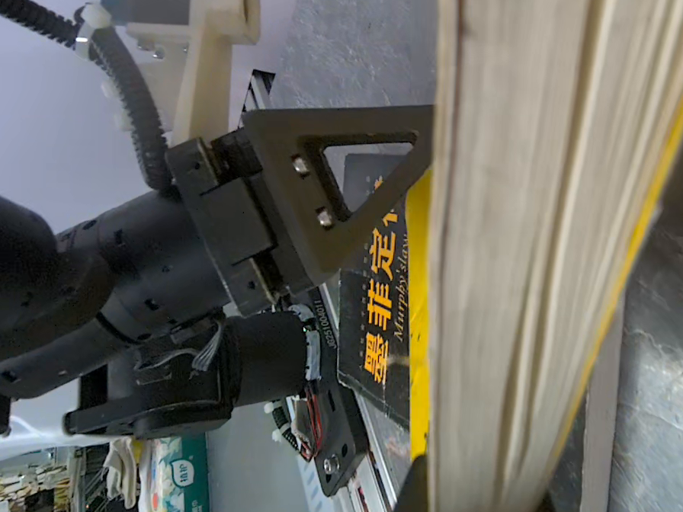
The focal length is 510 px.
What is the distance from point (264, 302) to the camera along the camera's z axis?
0.688ft

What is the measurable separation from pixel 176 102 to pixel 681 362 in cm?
22.3

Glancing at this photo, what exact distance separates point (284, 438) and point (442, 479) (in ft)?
1.507

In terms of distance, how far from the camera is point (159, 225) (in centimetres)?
23.1

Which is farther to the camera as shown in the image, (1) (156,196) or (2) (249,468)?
(2) (249,468)

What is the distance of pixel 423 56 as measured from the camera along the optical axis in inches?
12.09

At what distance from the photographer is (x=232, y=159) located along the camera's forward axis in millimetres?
218

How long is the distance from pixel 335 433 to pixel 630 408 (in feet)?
0.841

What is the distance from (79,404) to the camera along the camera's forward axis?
0.373 meters

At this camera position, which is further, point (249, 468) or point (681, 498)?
point (249, 468)

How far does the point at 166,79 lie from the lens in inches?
9.41

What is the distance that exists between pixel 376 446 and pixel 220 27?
265 millimetres

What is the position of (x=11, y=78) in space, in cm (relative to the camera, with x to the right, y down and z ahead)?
(-30.4, -16.4, 56.7)

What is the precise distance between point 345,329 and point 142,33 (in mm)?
208

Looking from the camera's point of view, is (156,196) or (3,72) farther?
(3,72)

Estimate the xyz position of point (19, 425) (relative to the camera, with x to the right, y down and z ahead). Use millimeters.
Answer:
(-179, 88, 369)

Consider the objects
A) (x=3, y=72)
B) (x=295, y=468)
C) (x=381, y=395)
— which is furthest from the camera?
(x=3, y=72)

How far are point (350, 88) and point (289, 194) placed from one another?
0.221 metres

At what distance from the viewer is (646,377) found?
17.6 cm

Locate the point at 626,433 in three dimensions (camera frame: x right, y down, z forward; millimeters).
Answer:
(109, 64, 185)

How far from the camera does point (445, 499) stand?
0.243 ft

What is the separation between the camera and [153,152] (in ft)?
0.734

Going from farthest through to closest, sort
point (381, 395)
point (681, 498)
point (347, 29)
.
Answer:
point (347, 29) → point (381, 395) → point (681, 498)
